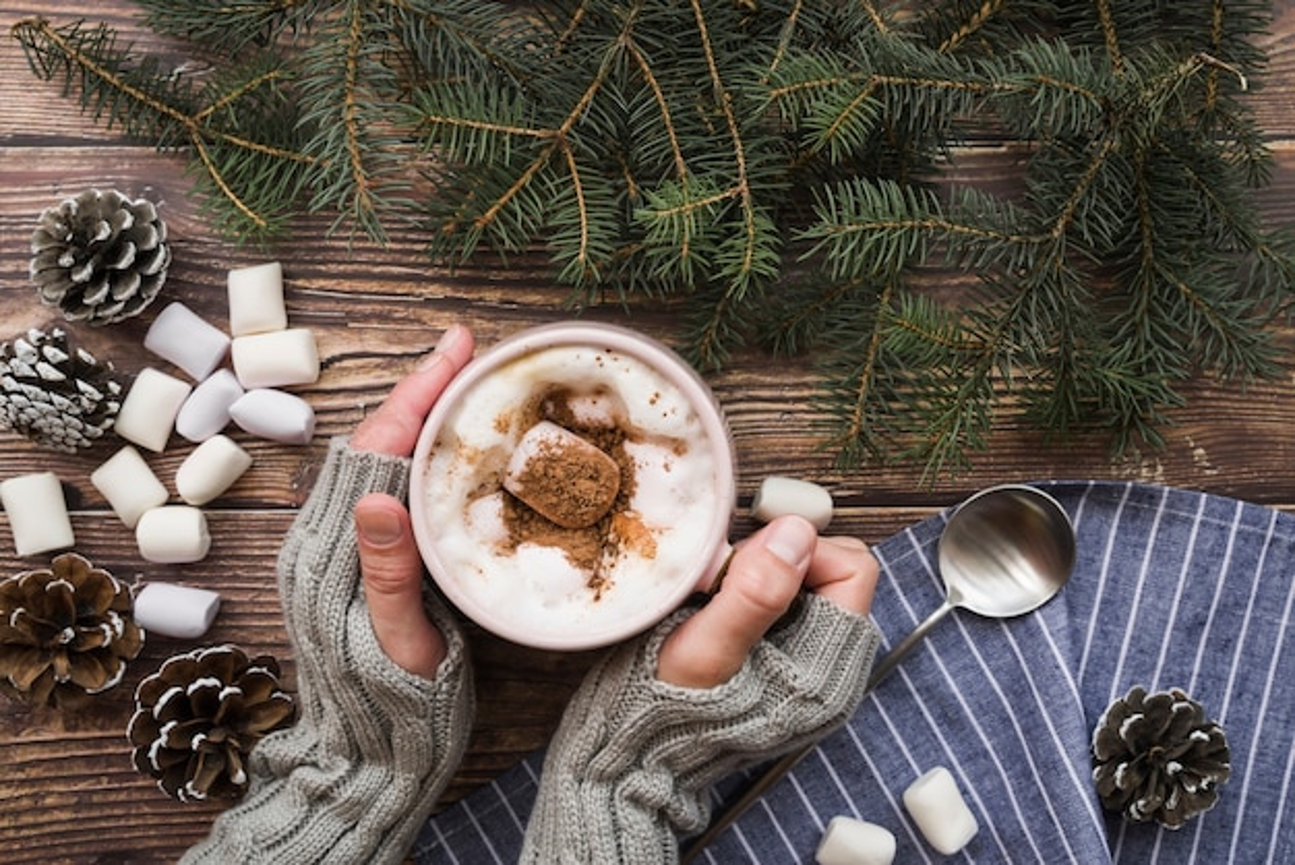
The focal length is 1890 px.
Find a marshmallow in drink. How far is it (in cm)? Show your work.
Position in the image: (561, 476)
Edge pixels: (514, 448), (611, 505)
Size in pixels = √((611 - 514)² + (505 - 448)²) = 113 px
Actual size ≈ 3.3 cm
Distance = focal length · actual size / size in pixels = 1890 · 3.3 / 113 = 55.2 cm
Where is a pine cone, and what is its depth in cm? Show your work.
Position in the image: (205, 721)
Edge pixels: (147, 774), (269, 657)
Size in pixels = √((269 - 147)² + (774 - 657)²) = 169 px
Actual size ≈ 5.4 cm
Distance = focal length · actual size / size in pixels = 1890 · 5.4 / 169 = 60.4 cm
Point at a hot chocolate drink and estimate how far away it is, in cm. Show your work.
Position in the image: (574, 491)
Edge pixels: (429, 565), (714, 416)
Size in pixels = √((714 - 429)² + (565 - 416)²) = 322 px
Actual size ≈ 9.4 cm
Distance = focal length · actual size / size in pixels = 1890 · 9.4 / 322 = 55.2 cm
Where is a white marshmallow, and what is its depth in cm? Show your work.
Position in the image: (940, 812)
Edge pixels: (921, 777), (960, 849)
Size in pixels = √((960 - 921)² + (849 - 777)²) = 82 px
Actual size ≈ 2.6 cm
Distance = focal length · actual size / size in pixels = 1890 · 2.6 / 82 = 59.9 cm
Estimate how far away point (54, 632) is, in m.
0.600
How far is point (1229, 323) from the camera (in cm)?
58.8
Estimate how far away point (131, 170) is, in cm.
61.6
